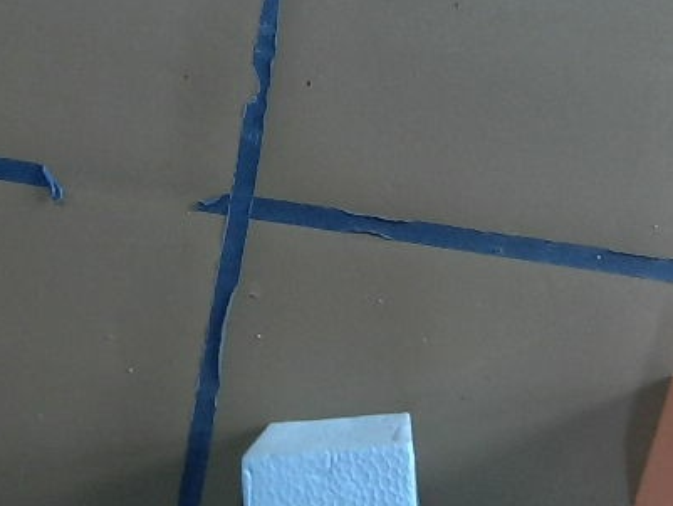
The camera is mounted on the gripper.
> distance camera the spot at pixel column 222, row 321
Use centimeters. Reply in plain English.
About 33.9 cm from the camera.
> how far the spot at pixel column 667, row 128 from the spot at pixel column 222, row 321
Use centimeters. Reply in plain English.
It's about 20.7 cm.
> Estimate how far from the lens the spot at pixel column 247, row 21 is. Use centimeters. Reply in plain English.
It's roughly 33.8 cm from the lens.
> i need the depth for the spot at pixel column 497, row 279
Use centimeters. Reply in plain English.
Roughly 32.8 cm from the viewpoint.
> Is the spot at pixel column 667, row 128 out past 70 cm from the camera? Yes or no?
No
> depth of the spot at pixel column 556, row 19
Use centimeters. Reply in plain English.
I'd say 32.6 cm.
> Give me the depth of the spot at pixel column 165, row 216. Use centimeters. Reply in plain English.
I'd estimate 34.1 cm.
